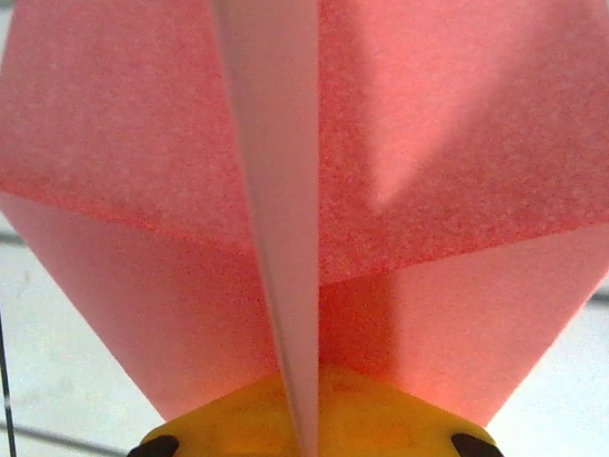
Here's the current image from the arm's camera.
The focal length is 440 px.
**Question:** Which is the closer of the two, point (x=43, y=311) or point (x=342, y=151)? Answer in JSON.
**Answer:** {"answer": "point (x=342, y=151)"}

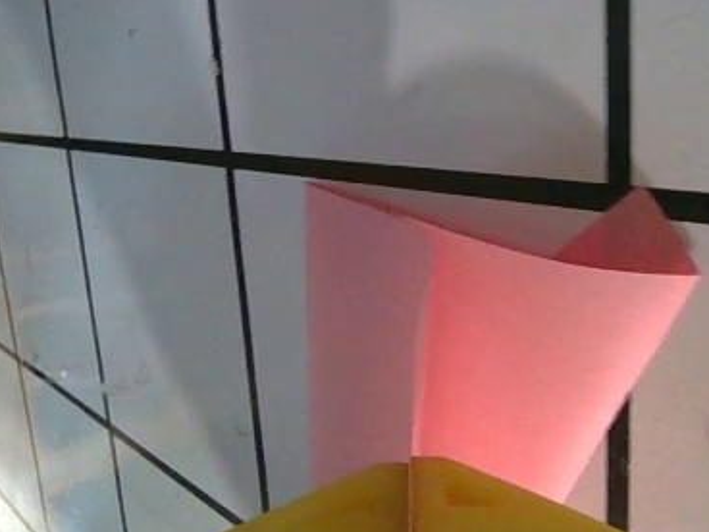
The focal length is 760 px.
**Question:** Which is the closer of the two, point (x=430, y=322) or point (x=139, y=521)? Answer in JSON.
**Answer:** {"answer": "point (x=430, y=322)"}

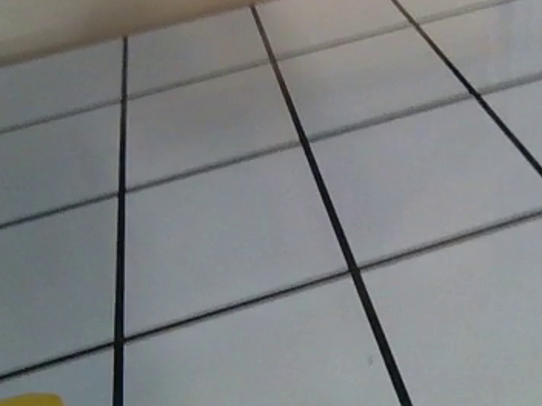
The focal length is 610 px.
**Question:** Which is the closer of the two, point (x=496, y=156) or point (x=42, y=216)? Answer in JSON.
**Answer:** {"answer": "point (x=496, y=156)"}

